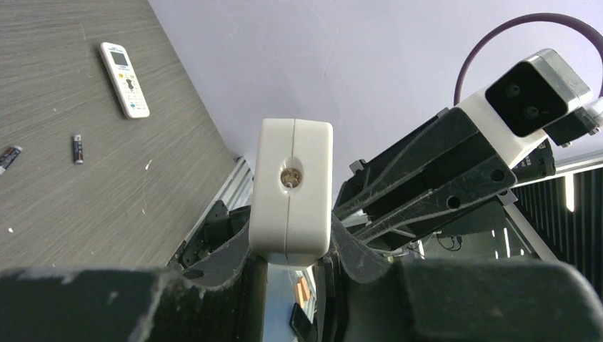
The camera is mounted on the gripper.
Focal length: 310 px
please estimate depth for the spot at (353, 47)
72.8 centimetres, roughly.
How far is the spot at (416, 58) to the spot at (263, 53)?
Straight line: 36.4 centimetres.
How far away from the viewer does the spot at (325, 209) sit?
That's 7.9 centimetres.
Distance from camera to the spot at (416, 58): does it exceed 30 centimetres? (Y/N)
Y
